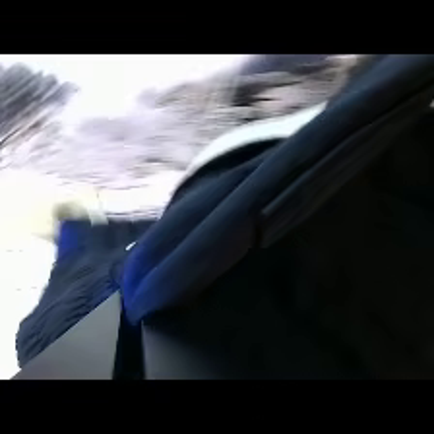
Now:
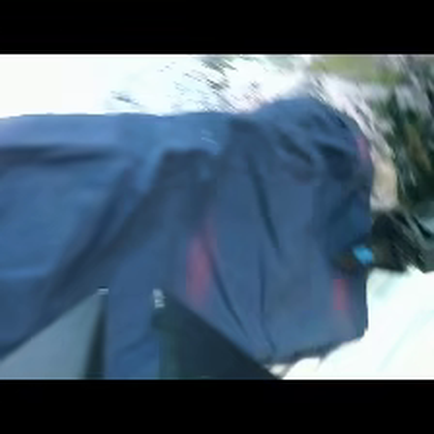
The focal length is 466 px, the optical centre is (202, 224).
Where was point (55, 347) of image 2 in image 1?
on the gripper
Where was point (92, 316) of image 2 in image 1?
on the gripper
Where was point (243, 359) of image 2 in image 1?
on the gripper
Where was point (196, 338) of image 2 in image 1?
on the gripper
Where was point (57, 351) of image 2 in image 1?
on the gripper
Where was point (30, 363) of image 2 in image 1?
on the gripper
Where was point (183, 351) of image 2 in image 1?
on the gripper
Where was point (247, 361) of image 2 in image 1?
on the gripper
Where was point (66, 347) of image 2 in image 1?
on the gripper
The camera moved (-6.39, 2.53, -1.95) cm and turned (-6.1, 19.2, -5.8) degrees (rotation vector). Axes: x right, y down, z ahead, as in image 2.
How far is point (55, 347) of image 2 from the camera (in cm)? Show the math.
In image 1: it moves with the camera, so can't triangulate
Depth by eye ~ 11.2 cm
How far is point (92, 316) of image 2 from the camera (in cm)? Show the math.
In image 1: it moves with the camera, so can't triangulate
Depth by eye ~ 13.3 cm
